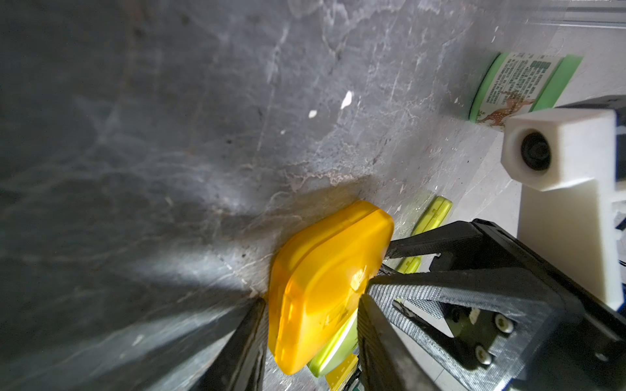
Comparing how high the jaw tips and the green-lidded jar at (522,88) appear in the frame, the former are lower.
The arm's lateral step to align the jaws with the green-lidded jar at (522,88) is 16.9 cm right.
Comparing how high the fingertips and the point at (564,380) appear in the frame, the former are higher.
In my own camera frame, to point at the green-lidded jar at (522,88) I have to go up.
